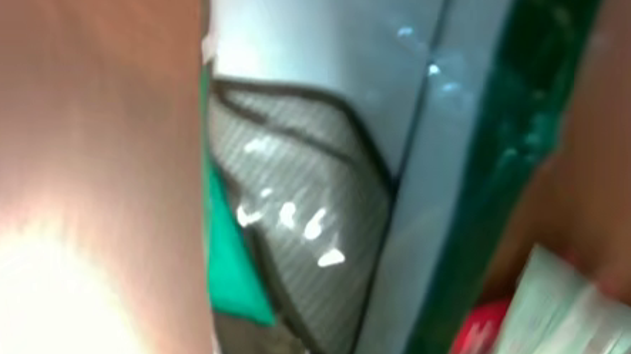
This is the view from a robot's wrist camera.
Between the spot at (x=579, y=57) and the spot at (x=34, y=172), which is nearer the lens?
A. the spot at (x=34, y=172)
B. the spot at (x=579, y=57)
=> A.
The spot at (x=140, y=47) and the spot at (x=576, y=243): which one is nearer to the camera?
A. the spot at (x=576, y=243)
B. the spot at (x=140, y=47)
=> B.
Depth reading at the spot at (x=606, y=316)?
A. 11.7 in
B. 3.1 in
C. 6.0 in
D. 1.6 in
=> A.
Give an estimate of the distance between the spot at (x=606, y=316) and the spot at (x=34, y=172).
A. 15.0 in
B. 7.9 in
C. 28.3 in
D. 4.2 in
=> A.
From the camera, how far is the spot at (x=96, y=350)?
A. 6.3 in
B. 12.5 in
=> B.
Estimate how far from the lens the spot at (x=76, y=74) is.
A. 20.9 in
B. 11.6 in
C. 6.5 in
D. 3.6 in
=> B.
